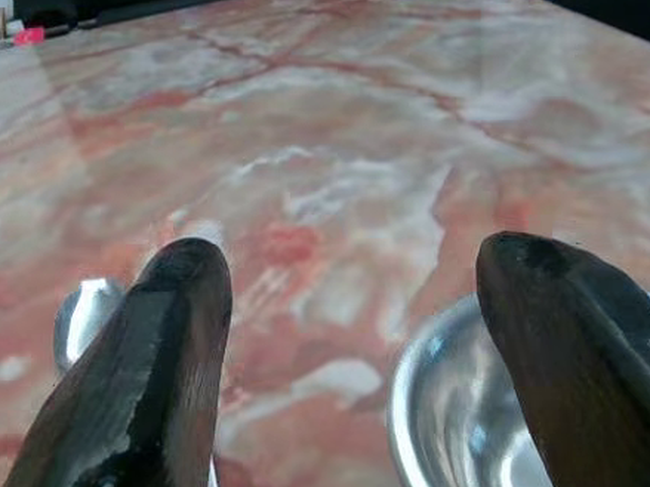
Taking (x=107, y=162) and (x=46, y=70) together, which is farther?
(x=46, y=70)

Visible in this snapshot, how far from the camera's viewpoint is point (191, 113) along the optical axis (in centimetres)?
49.5

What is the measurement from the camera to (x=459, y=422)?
0.202 metres

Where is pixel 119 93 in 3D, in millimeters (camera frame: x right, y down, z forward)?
(-200, -145, 563)

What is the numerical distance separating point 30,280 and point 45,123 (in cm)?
25.1

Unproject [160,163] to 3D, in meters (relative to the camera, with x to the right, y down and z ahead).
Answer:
(-0.120, -0.058, 0.425)

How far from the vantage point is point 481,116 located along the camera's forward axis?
0.422 m

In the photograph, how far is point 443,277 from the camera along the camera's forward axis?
290mm

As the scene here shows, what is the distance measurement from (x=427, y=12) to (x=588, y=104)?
0.911 feet

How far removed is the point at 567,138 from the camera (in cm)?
38.2

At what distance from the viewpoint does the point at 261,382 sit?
251 mm

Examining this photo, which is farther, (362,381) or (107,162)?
(107,162)

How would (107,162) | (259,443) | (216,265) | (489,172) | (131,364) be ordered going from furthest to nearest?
1. (107,162)
2. (489,172)
3. (259,443)
4. (216,265)
5. (131,364)

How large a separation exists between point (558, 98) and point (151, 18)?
59.3 cm

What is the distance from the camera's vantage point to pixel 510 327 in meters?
0.095

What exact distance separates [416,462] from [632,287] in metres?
0.112

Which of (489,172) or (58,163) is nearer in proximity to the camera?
(489,172)

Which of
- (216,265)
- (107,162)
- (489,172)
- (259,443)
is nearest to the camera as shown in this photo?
(216,265)

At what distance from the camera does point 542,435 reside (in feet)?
0.285

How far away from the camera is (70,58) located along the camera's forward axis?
2.281ft

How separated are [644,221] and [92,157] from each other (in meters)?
0.374

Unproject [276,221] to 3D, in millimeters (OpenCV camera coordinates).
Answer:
(-29, -13, 346)

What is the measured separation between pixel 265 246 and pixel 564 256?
0.822 feet
